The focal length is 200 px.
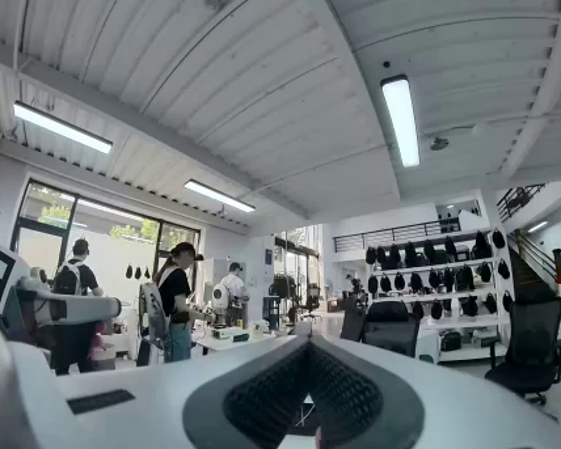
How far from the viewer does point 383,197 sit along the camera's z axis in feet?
11.14

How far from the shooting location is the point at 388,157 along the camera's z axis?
2.12 meters

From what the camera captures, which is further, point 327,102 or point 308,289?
point 308,289

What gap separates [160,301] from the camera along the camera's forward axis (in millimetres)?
1349

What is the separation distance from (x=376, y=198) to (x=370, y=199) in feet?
0.43

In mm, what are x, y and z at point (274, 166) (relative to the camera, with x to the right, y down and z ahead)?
(-95, -831, 2837)

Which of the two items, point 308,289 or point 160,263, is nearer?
point 160,263

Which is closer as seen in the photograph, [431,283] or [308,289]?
[431,283]

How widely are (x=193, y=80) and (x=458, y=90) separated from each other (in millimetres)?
2460

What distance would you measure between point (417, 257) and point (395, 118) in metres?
1.96

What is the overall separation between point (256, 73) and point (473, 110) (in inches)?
88.15

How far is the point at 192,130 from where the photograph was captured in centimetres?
217.4

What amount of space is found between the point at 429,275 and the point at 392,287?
0.57 metres

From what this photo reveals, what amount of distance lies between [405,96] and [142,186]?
13.463ft

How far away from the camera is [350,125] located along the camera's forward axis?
1970 millimetres

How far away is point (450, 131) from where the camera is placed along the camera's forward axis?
5.455 feet

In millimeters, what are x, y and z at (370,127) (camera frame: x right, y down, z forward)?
(962, -1104, 1957)

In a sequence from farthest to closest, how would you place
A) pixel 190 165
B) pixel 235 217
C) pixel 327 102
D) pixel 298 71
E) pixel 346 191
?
pixel 235 217, pixel 346 191, pixel 190 165, pixel 327 102, pixel 298 71

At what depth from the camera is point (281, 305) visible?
5.27 meters

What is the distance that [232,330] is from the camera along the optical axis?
1.84 m

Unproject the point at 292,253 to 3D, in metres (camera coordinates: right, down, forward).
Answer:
(0.342, 0.814, 5.548)

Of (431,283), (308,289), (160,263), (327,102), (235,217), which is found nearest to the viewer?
(327,102)

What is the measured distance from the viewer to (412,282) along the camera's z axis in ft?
7.37
